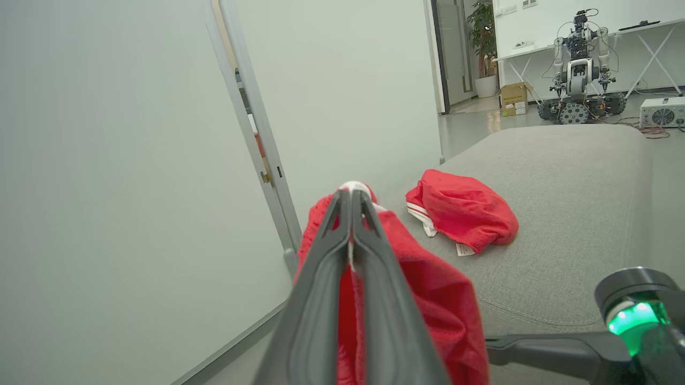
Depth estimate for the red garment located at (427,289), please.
~10.3 centimetres.
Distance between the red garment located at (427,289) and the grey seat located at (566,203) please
~56.4 centimetres.
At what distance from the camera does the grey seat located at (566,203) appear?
~49.8 centimetres.
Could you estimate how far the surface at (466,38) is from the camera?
~420.6 centimetres.
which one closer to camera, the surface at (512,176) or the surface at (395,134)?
The surface at (512,176).
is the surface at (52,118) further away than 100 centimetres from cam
No.
